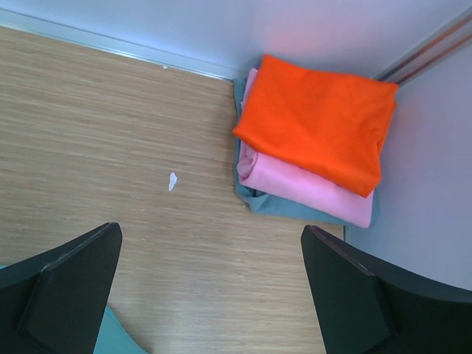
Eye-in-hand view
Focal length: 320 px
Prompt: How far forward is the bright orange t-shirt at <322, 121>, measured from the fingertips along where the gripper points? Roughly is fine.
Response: 29 centimetres

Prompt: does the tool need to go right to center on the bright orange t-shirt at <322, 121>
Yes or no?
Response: yes

